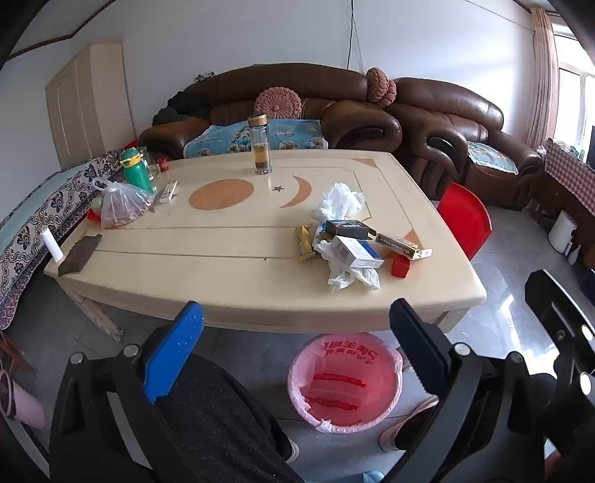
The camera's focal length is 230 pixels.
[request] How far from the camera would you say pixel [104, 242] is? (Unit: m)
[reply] 0.51 m.
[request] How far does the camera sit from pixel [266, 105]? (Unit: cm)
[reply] 154 cm.
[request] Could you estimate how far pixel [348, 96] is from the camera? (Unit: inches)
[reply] 63 in.
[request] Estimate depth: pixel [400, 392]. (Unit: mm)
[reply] 383 mm.
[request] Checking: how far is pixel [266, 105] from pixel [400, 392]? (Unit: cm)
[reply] 184 cm.
